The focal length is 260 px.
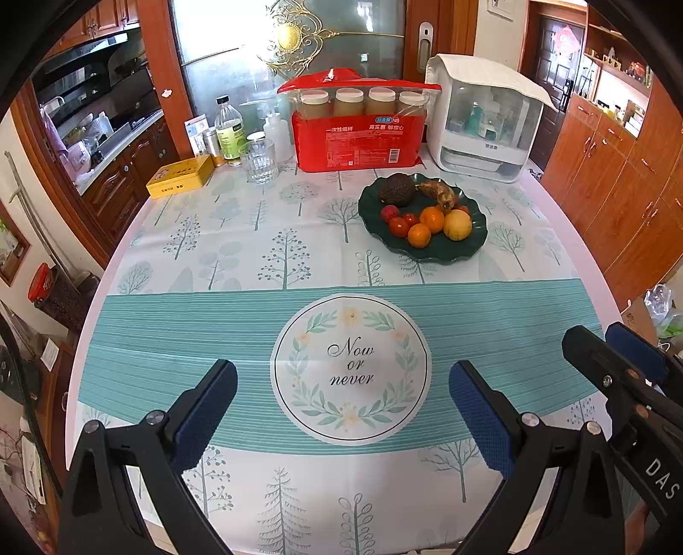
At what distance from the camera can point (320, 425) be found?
0.914 ft

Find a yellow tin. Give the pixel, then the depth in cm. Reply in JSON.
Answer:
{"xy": [181, 176], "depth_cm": 53.1}

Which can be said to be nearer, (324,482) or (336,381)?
(324,482)

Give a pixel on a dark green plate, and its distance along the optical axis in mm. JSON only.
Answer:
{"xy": [471, 248], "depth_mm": 396}

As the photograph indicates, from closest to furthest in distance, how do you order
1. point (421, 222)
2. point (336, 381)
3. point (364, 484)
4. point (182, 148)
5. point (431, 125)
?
point (364, 484) < point (336, 381) < point (421, 222) < point (431, 125) < point (182, 148)

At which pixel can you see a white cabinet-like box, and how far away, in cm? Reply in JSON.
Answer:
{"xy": [484, 121], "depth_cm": 44.4}

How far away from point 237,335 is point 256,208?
278 millimetres

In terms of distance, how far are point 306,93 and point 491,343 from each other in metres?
0.540

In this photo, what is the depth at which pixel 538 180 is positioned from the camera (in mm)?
1734

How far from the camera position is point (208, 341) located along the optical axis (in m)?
0.339

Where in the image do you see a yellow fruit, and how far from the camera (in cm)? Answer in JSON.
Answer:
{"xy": [457, 224], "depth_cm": 39.8}

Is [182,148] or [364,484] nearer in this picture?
[364,484]

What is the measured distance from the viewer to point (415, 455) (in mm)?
253

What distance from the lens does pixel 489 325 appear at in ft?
1.119

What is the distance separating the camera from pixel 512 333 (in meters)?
0.331

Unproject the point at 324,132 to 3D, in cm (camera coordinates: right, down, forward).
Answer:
(-3.2, -31.7, 46.5)

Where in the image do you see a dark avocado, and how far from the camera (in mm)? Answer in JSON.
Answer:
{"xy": [397, 189], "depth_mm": 441}

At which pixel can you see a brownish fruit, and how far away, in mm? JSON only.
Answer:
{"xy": [438, 192], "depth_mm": 406}

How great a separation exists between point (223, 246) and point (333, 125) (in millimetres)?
318

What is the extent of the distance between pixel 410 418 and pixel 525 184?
0.689 m

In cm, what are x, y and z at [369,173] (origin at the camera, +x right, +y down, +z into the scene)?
(6.8, -26.3, 55.7)

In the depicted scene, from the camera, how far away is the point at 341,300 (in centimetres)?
37.3

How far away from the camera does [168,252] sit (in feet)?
1.445
